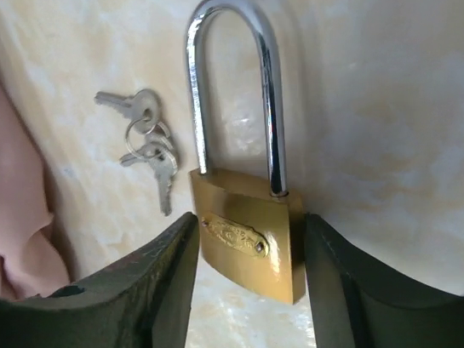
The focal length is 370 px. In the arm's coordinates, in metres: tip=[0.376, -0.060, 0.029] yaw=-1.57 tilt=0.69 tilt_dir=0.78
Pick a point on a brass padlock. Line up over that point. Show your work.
Brass padlock: pixel (247, 218)
Going straight down, the gripper lands at: (253, 219)
Error right in the picture: about 0.000 m
Error up in the picture: about 0.003 m
Picture right, in the arm's axes = (cos(yaw), sin(yaw)) = (cos(-1.57), sin(-1.57)) = (0.001, -1.000)
Picture up, in the arm's axes = (-sin(yaw), cos(yaw)) = (1.000, 0.001)
Move = error right * picture right + error up * picture up = 0.000 * (0.001, -1.000) + 0.003 * (1.000, 0.001) = (0.003, 0.000) m
Target = tip + move = (0.376, -0.060) + (0.003, 0.000) = (0.379, -0.060) m
Length of the move = sqrt(0.003^2 + 0.000^2) = 0.003 m
Already lined up (within 0.02 m)? 0.003 < 0.02, so yes
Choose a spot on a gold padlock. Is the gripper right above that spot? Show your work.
Gold padlock: pixel (249, 247)
Going straight down, the gripper lands at: (253, 219)
Error right in the picture: about 0.002 m
Error up in the picture: about -0.009 m
Picture right, in the arm's axes = (cos(yaw), sin(yaw)) = (cos(-1.57), sin(-1.57)) = (0.001, -1.000)
Picture up, in the arm's axes = (-sin(yaw), cos(yaw)) = (1.000, 0.001)
Move = error right * picture right + error up * picture up = 0.002 * (0.001, -1.000) + (-0.009) * (1.000, 0.001) = (-0.009, -0.002) m
Target = tip + move = (0.376, -0.060) + (-0.009, -0.002) = (0.367, -0.062) m
Length of the move = sqrt((-0.009)^2 + (-0.002)^2) = 0.009 m
Lined up (within 0.02 m)? 0.009 < 0.02, so yes
